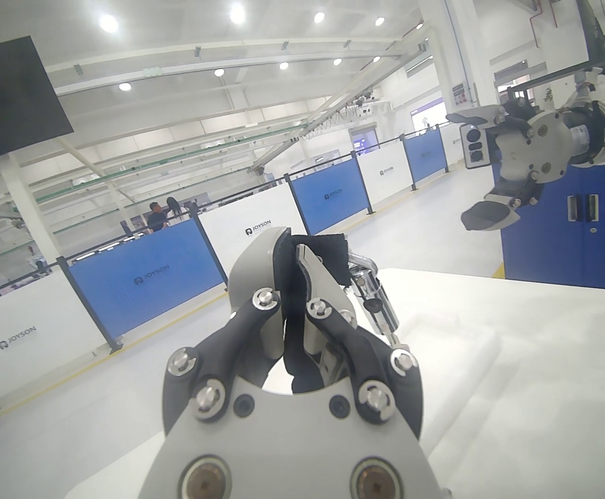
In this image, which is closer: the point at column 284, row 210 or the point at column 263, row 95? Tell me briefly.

The point at column 284, row 210 sits closer.

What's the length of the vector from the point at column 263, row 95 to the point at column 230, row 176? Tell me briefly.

roughly 2.08 m

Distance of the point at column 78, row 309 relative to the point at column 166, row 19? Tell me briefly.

It's about 3.96 m.

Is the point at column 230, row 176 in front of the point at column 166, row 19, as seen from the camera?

No

